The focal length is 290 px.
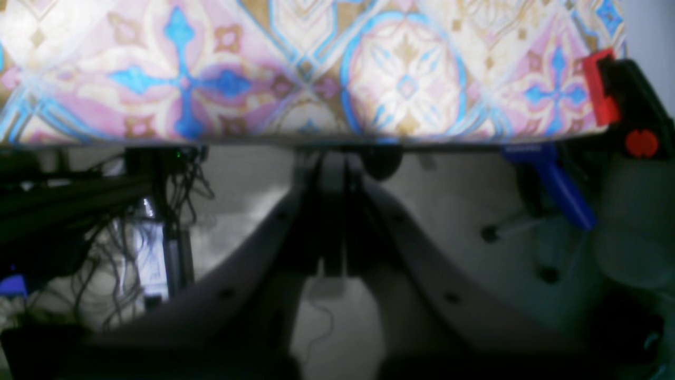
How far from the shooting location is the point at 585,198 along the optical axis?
293mm

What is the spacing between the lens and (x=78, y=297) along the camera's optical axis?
76.6 centimetres

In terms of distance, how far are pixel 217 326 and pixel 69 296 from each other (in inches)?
40.51

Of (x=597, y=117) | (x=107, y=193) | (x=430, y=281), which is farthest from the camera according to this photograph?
(x=107, y=193)

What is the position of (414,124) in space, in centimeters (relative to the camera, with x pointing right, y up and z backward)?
(4.8, 4.2, -18.5)

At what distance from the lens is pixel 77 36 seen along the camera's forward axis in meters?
0.129

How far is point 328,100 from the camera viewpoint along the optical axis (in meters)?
0.167

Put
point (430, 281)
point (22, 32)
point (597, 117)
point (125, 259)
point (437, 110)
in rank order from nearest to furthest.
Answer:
point (430, 281) → point (22, 32) → point (437, 110) → point (597, 117) → point (125, 259)

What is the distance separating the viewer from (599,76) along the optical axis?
0.225 metres

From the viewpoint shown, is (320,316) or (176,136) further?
(320,316)

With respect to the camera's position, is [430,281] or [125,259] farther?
[125,259]

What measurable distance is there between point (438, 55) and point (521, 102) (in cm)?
7.7

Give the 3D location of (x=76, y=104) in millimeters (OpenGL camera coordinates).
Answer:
(-121, 39, -131)

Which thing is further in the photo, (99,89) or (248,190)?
(248,190)

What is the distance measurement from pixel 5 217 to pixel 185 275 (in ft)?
1.939

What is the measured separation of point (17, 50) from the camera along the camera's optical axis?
0.403 feet

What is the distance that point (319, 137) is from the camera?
172 millimetres

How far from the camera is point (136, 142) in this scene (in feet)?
0.474

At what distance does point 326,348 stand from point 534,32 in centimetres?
100.9

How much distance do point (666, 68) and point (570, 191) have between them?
0.139m

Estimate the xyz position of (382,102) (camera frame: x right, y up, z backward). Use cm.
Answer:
(2.7, 5.4, -17.7)

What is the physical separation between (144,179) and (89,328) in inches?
18.65

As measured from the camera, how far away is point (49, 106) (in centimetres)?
12.8
